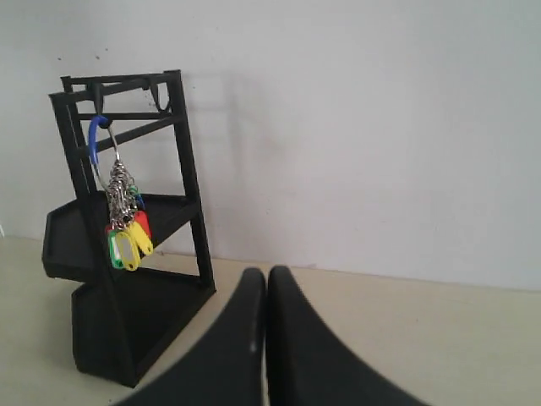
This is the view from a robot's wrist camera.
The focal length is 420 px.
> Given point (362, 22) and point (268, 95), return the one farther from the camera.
Point (268, 95).
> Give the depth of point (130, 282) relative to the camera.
792 millimetres.
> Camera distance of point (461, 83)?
573 millimetres.
